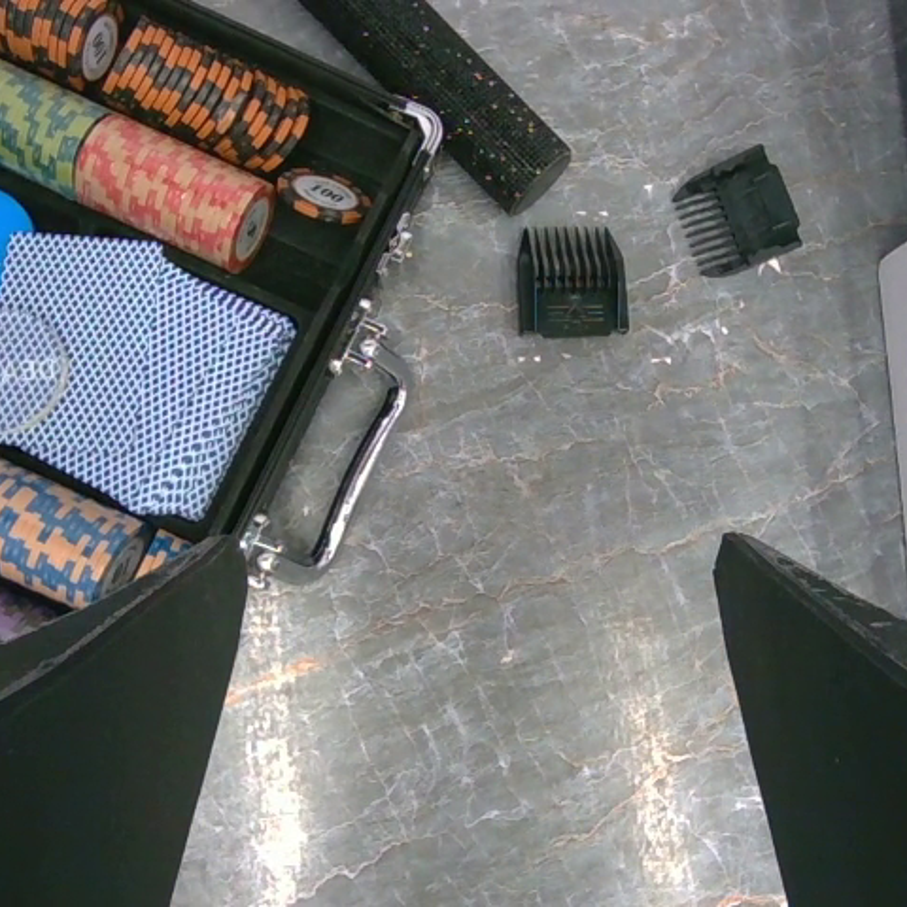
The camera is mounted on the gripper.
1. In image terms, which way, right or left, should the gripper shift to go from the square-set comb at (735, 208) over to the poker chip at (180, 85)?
left
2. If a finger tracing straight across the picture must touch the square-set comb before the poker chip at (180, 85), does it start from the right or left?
right
